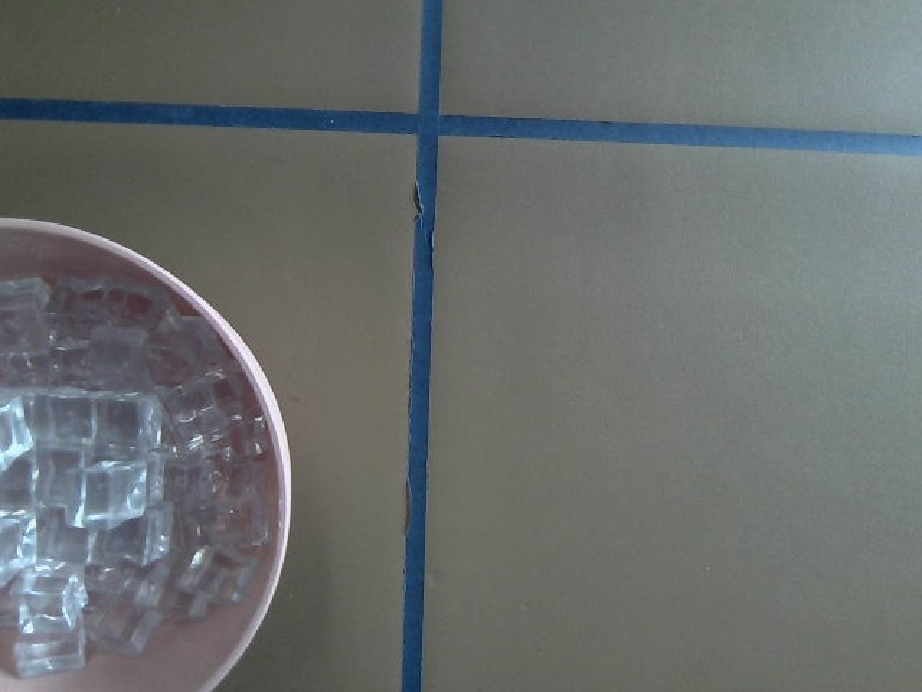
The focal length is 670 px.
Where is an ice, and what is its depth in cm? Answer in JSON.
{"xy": [15, 431], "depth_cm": 27.7}
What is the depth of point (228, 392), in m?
0.283
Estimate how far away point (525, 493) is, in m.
0.339
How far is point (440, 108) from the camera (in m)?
0.328
